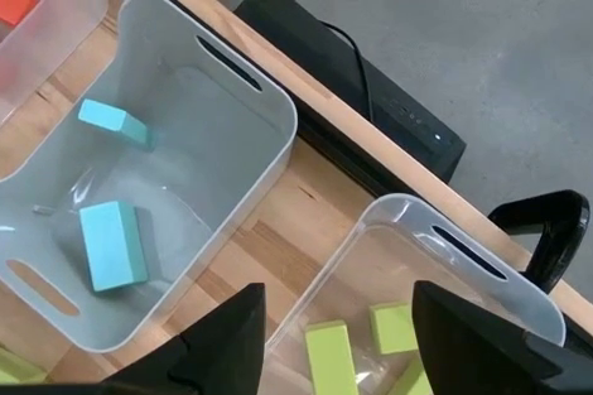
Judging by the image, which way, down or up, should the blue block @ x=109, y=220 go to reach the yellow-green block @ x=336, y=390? down
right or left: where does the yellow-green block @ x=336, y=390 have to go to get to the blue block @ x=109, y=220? left
